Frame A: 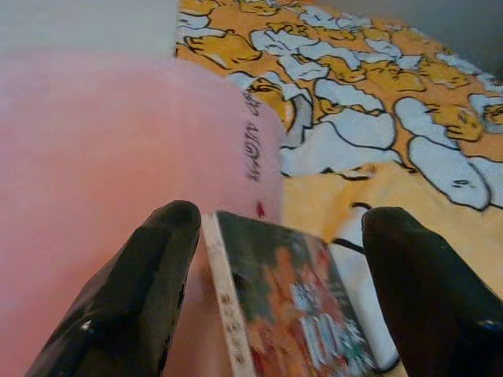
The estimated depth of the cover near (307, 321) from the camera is 171 mm.
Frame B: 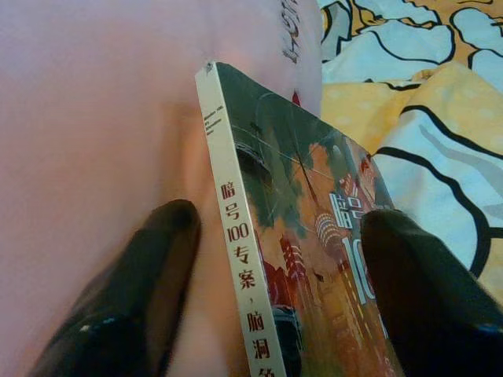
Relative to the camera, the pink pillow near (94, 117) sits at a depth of 91 mm.
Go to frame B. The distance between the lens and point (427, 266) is 66 mm.
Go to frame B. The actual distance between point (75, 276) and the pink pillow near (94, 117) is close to 44 mm.
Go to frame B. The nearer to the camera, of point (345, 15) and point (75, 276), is point (75, 276).
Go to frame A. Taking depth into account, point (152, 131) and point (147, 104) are 27 mm apart.
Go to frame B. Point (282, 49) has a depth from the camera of 165 mm.
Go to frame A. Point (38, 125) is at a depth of 169 mm.
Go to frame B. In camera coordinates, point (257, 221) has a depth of 87 mm.
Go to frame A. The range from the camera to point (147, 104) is 202 mm.
